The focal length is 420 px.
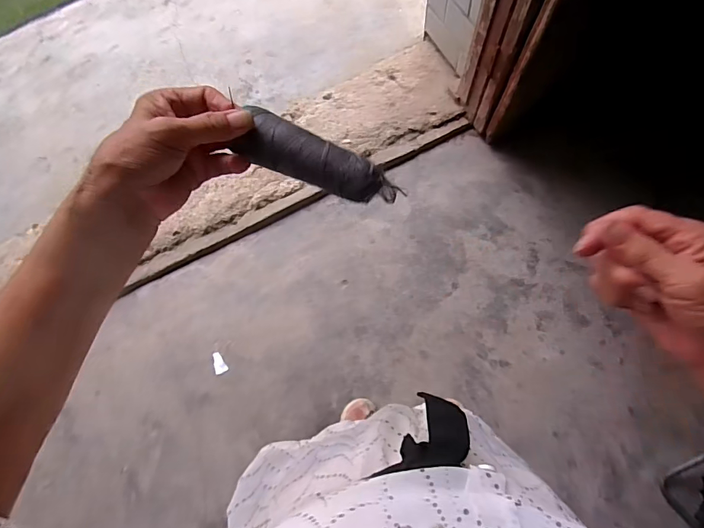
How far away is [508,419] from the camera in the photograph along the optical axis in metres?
1.150

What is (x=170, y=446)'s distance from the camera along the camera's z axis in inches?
46.97

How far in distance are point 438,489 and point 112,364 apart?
1192mm

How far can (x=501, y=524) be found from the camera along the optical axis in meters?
0.240

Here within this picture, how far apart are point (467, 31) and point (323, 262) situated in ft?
2.661

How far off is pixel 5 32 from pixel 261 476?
2.074 m

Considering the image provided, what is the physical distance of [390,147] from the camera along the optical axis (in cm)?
132.9

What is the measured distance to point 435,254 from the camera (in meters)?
1.287

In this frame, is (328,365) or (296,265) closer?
(328,365)

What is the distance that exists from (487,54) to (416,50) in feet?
1.353

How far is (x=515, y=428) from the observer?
114.4 cm

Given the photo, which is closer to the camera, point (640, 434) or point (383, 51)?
point (640, 434)

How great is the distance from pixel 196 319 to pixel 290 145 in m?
1.077

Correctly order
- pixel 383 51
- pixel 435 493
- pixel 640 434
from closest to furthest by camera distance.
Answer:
1. pixel 435 493
2. pixel 640 434
3. pixel 383 51

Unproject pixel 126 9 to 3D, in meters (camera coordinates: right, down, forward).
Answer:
(-0.873, -0.985, 1.597)

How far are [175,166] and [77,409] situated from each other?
120.7 cm

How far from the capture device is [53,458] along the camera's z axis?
1.181 m

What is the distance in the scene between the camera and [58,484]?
1165 millimetres

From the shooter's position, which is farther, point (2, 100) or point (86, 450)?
point (2, 100)

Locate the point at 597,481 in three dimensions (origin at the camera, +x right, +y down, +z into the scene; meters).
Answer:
(0.641, 0.568, 1.093)

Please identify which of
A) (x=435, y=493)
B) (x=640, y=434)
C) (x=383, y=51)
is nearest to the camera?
(x=435, y=493)

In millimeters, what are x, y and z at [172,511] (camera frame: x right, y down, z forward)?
(-497, 686, 1154)

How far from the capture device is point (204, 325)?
1250 millimetres
